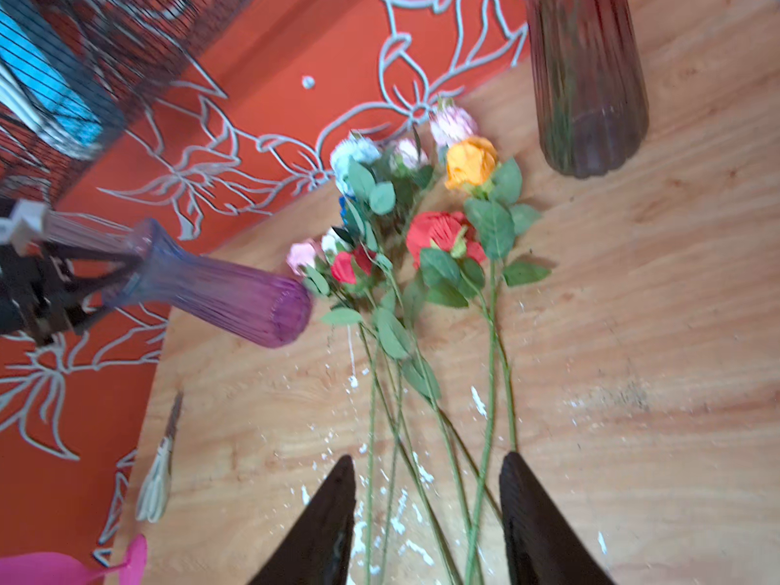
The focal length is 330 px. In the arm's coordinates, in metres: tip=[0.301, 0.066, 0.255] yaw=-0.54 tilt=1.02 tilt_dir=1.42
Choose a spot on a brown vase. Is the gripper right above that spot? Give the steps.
Brown vase: pixel (592, 100)
Going straight down, the gripper lands at: (571, 453)
Error right in the image ≈ 0.079 m
Error up in the image ≈ 0.259 m
Image right, in the arm's axes = (cos(yaw), sin(yaw)) = (cos(-0.54), sin(-0.54)) = (0.858, -0.514)
Image up, in the arm's axes = (-sin(yaw), cos(yaw)) = (0.514, 0.858)
Move = error right × image right + error up × image up = 0.079 × (0.858, -0.514) + 0.259 × (0.514, 0.858) = (0.201, 0.182) m
Target = tip + move = (0.301, 0.066) + (0.201, 0.182) = (0.502, 0.248) m
Distance to move = √(0.201² + 0.182²) = 0.271 m
Lined up (within 0.02 m)? 0.271 ≥ 0.02, so no
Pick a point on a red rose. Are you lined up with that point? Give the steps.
Red rose: pixel (341, 269)
Going straight down, the gripper lands at: (571, 453)
Error right in the image ≈ -0.231 m
Error up in the image ≈ 0.199 m
Image right, in the arm's axes = (cos(yaw), sin(yaw)) = (cos(-0.54), sin(-0.54)) = (0.858, -0.514)
Image up, in the arm's axes = (-sin(yaw), cos(yaw)) = (0.514, 0.858)
Move = error right × image right + error up × image up = -0.231 × (0.858, -0.514) + 0.199 × (0.514, 0.858) = (-0.096, 0.289) m
Target = tip + move = (0.301, 0.066) + (-0.096, 0.289) = (0.205, 0.355) m
Distance to move = √((-0.096)² + 0.289²) = 0.305 m
Lined up (within 0.02 m)? 0.305 ≥ 0.02, so no
